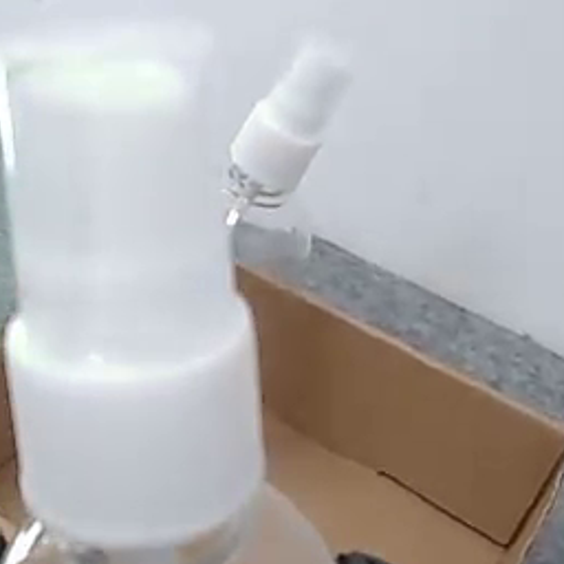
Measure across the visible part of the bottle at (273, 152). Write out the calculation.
True size ≈ 2.4 cm
Edges: (232, 143), (310, 160)
Apparent size = sqrt((310 - 232)^2 + (160 - 143)^2) = 80 px
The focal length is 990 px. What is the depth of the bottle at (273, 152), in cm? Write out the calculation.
Depth = focal length * true size / apparent size = 990 * 2.4 / 80 = 29.7 cm
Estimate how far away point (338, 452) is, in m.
0.379
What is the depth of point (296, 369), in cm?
37.1
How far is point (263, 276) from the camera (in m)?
0.362
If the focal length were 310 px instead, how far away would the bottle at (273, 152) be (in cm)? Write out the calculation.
Depth = focal length * true size / apparent size = 310 * 2.4 / 80 = 9.3 cm
